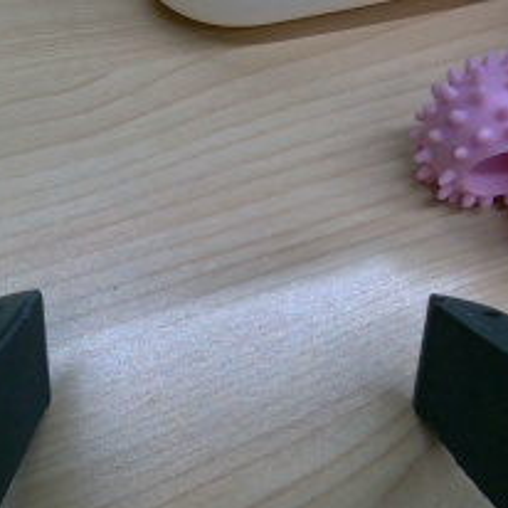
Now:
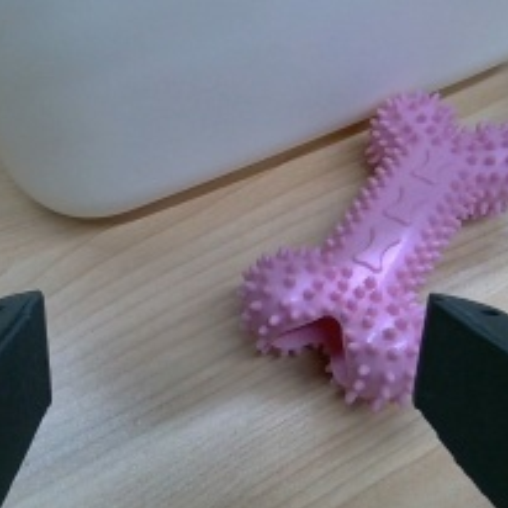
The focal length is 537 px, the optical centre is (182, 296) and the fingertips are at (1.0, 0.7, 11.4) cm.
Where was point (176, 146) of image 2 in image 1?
out of view
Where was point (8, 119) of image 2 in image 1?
out of view
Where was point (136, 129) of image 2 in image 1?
out of view
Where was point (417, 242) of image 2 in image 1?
out of view
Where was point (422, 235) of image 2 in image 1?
out of view
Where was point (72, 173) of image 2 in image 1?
out of view
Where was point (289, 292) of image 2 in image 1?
out of view
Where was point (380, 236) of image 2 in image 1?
out of view
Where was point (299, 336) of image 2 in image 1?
[495, 180]
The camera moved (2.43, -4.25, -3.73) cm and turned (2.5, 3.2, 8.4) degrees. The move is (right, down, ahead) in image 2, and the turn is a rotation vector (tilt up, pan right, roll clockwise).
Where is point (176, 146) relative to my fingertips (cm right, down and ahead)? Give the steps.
In image 1: out of view, so can't triangulate
Depth by eye ≈ 17.6 cm
Right of the camera = (x - centre x) · depth / focal length = (176 - 182) · 17.6 / 537 = -0.2 cm
Down from the camera = (y - centre y) · depth / focal length = (146 - 296) · 17.6 / 537 = -4.9 cm
From the fingertips = (right, down, depth) - fingertips = (-0.2, -4.9, 17.6) - (1.0, 0.7, 11.4) = (-1.2, -5.6, 6.2) cm
If I closed now, would that point be between the fingertips? no
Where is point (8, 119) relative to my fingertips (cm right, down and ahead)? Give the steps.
In image 1: out of view, so can't triangulate
Depth by eye ≈ 15.1 cm
Right of the camera = (x - centre x) · depth / focal length = (8 - 182) · 15.1 / 537 = -4.9 cm
Down from the camera = (y - centre y) · depth / focal length = (119 - 296) · 15.1 / 537 = -5.0 cm
From the fingertips = (right, down, depth) - fingertips = (-4.9, -5.0, 15.1) - (1.0, 0.7, 11.4) = (-5.9, -5.7, 3.7) cm
If I closed now, would that point be between the fingertips? no
